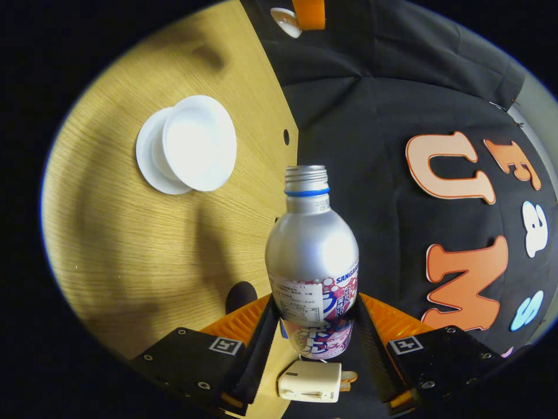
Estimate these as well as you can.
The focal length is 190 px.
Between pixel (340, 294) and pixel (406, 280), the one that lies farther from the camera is pixel (406, 280).
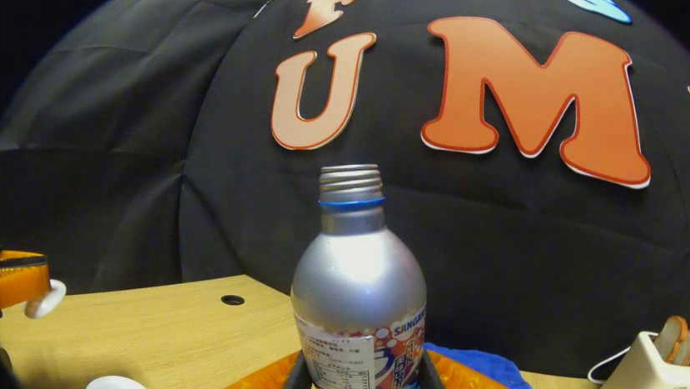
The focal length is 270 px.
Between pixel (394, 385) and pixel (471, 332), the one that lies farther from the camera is pixel (471, 332).
